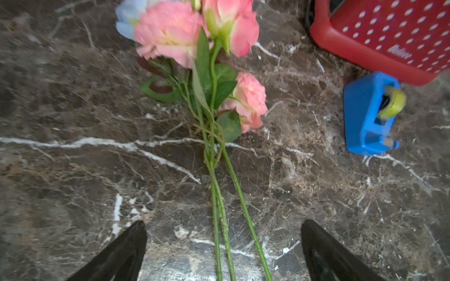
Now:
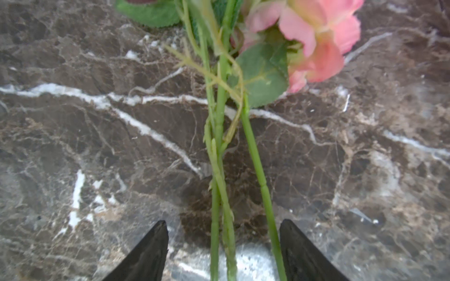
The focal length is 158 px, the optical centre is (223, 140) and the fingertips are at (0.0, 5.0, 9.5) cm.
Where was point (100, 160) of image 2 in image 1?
[133, 184]
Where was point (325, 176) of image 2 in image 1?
[263, 173]
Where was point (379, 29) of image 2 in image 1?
[277, 99]
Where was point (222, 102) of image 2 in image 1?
[211, 141]
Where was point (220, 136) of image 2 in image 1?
[213, 159]
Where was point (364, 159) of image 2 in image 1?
[279, 162]
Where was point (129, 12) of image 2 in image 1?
[149, 93]
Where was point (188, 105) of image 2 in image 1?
[188, 143]
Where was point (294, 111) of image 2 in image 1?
[245, 141]
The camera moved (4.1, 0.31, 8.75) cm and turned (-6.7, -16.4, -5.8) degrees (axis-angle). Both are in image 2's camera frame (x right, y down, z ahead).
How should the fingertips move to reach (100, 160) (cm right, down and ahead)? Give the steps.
In image 1: (133, 184)
Lens distortion: small
Corrected for the turn = (133, 184) rotated by (6.7, 16.4, 5.8) degrees = (184, 155)
Disparity in x = 184 - 100 = 84 px
Pixels from centre = 184 - 223 = -39 px
Depth = (focal length * move right - pixels from centre * move ahead) / disparity = (158 * 4.1 - (-39) * 8.75) / 84 = (647.8 - (-341.25)) / 84 = 989.05 / 84 = 11.8 cm
Right of the camera = (x - centre x) * depth / focal length = (100 - 223) * 11.8 / 158 = -9.2 cm
Down from the camera = (y - centre y) * depth / focal length = (160 - 140) * 11.8 / 158 = 1.5 cm
From the fingertips = (right, down, depth) - fingertips = (-9.2, 1.5, 11.8) - (0.0, 5.0, 9.5) = (-9.2, -3.5, 2.3) cm
Between the fingers? no
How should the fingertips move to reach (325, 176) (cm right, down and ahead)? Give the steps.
In image 1: (263, 173)
Lens distortion: small, but non-square pixels can throw off triangulation
Estimated depth ~ 11.2 cm
Right of the camera ~ 7.3 cm
Down from the camera ~ 2.4 cm
From the fingertips = (right, down, depth) - fingertips = (7.3, 2.4, 11.2) - (0.0, 5.0, 9.5) = (7.3, -2.6, 1.7) cm
Between the fingers? no
